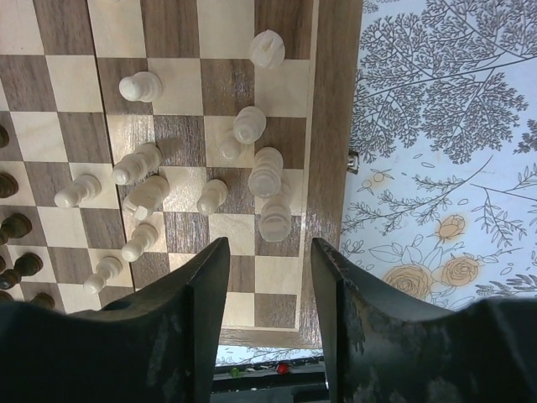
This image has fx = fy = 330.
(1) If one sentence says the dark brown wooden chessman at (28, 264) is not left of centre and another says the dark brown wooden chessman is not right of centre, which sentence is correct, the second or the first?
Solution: the second
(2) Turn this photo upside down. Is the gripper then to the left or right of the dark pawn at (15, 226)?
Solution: left
